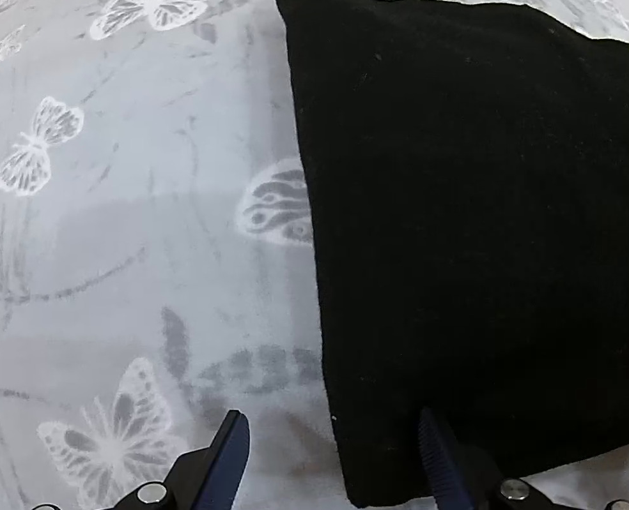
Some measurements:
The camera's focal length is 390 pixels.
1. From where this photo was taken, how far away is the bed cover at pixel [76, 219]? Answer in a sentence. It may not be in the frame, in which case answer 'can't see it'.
From the lens, the bed cover at pixel [76, 219] is about 0.166 m away.
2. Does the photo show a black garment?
yes
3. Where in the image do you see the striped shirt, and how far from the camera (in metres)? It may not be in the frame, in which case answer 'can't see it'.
can't see it
